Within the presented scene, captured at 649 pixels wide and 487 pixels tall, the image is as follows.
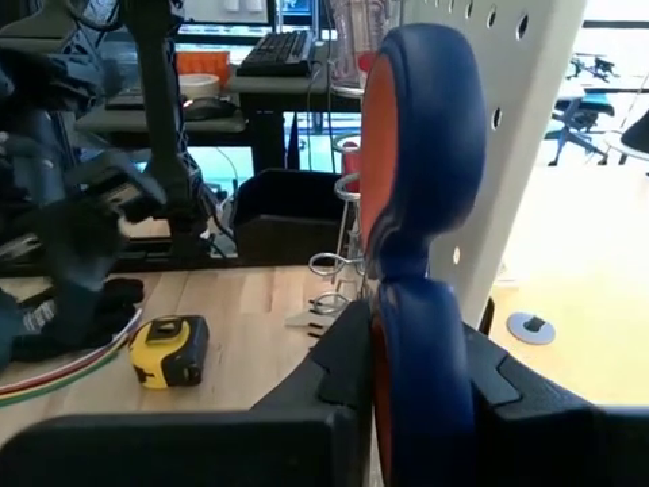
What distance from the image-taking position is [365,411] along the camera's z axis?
69mm

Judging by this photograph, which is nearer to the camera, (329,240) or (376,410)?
(376,410)

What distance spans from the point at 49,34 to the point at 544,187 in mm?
1006

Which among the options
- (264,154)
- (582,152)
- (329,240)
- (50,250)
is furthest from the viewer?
(582,152)

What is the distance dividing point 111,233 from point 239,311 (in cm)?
33.4

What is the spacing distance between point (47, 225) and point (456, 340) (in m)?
0.272

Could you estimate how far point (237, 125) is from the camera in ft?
3.126

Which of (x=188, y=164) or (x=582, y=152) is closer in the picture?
(x=188, y=164)

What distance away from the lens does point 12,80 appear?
12.40 inches

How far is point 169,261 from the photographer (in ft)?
2.261

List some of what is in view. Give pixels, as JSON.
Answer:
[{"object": "peg board", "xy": [529, 122]}]

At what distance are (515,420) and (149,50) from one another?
0.606 m

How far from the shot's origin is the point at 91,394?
505 mm

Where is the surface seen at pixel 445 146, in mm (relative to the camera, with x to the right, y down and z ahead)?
(18, -14, 63)

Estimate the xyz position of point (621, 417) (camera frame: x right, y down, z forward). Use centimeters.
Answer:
(2.4, 1.4, 3.4)

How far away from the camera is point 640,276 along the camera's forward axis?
2.358 ft

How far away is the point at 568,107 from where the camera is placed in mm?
2714

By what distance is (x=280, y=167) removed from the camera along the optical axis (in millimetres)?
1002
